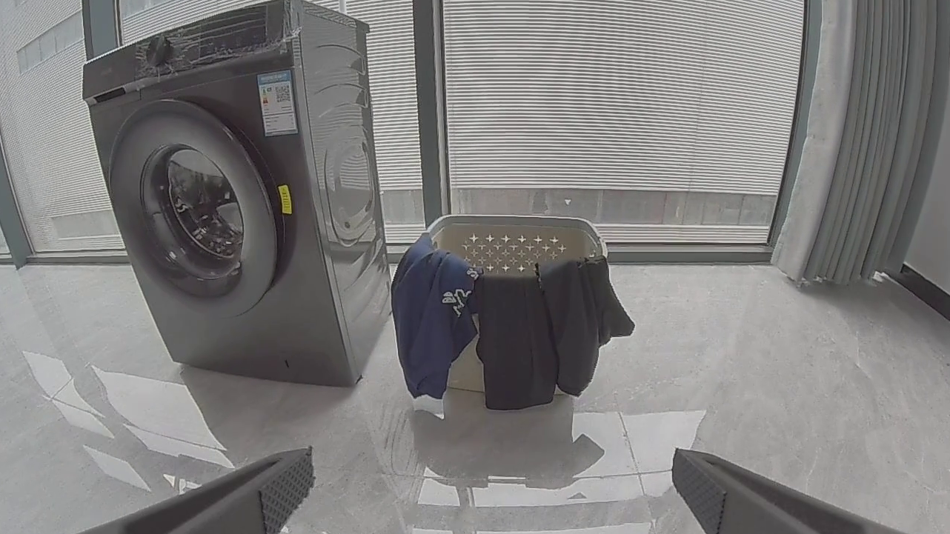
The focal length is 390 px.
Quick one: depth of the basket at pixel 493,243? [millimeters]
Approx. 971 mm.
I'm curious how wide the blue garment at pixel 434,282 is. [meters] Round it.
Approx. 0.16 m.
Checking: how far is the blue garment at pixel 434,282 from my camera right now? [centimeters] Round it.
Approx. 71 cm.
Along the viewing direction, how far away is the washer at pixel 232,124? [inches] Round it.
Approx. 24 in.
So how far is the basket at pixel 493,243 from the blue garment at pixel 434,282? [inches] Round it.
Approx. 12 in.
